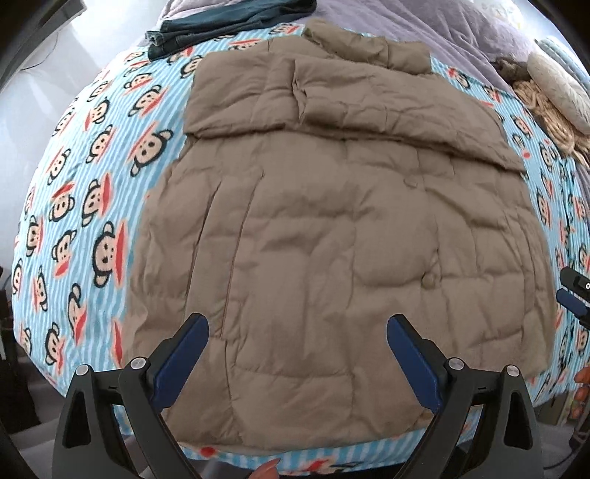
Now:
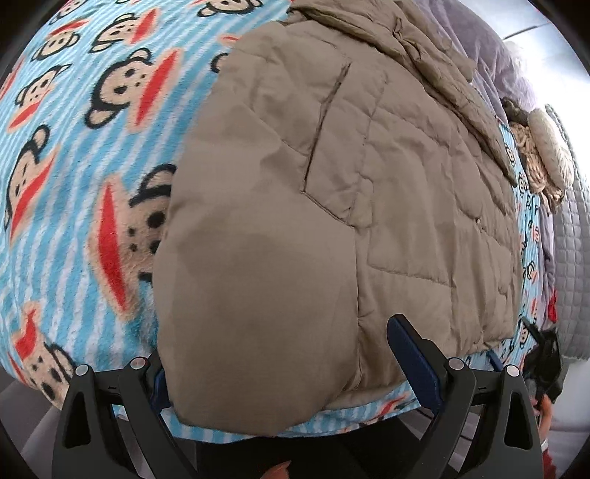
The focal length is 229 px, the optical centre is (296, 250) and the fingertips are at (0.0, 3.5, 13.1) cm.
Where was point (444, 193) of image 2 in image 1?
[335, 279]
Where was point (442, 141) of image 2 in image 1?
[336, 212]
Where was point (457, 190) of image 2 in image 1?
[358, 267]
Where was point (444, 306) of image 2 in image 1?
[331, 397]
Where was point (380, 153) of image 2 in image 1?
[245, 272]
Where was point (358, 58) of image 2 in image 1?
[231, 167]
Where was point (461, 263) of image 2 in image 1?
[366, 349]
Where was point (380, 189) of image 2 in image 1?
[245, 306]
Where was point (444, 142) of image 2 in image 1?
[340, 211]
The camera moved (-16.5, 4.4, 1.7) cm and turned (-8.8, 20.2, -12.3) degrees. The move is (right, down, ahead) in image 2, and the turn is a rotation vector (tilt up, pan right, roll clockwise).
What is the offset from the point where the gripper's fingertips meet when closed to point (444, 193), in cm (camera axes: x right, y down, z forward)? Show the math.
Same point in image 1: (335, 279)
Lens distortion: too large to triangulate
Estimated depth ≈ 16.6 cm
Right of the camera ≈ 13.1 cm
Down from the camera ≈ -5.0 cm
Offset = (right, down, depth) - fingertips = (13.1, -5.0, 16.6) - (0.0, 3.5, 13.1) = (13.1, -8.5, 3.5) cm
Between the fingers? no
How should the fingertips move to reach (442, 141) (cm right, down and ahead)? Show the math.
Same point in image 1: (336, 212)
Lens distortion: too large to triangulate
Estimated depth ≈ 17.5 cm
Right of the camera ≈ 14.7 cm
Down from the camera ≈ -10.9 cm
Offset = (right, down, depth) - fingertips = (14.7, -10.9, 17.5) - (0.0, 3.5, 13.1) = (14.7, -14.4, 4.4) cm
Between the fingers? no
